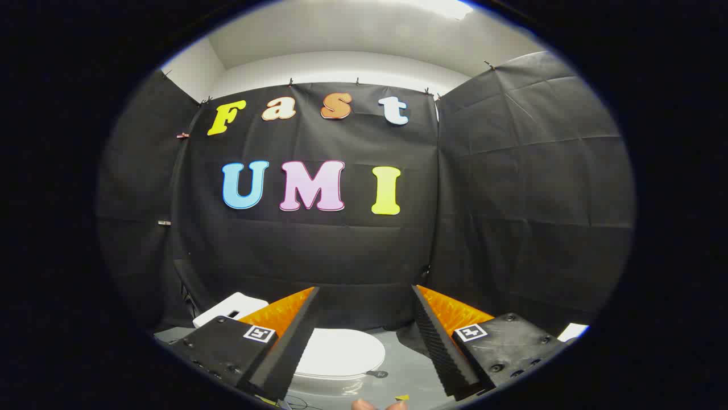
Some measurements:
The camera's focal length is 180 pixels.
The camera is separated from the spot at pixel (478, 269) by 79.5 cm.
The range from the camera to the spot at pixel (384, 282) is 105.0 cm.
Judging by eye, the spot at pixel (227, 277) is 86.1 cm from the camera.
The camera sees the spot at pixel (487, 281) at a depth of 72.1 cm.
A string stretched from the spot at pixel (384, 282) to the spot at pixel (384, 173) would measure 76.1 cm.
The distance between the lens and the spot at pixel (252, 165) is 92.5 cm.
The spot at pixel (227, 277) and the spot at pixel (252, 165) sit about 86.6 cm from each other.
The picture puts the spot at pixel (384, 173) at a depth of 106.3 cm.
